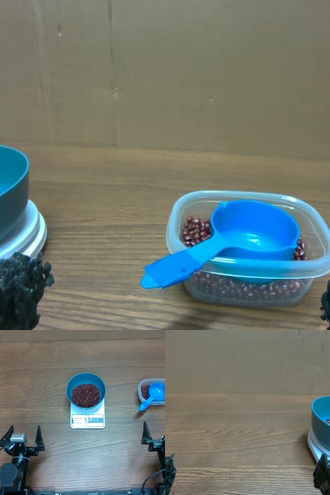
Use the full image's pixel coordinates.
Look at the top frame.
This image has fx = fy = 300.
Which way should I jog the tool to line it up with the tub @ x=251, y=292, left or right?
Right

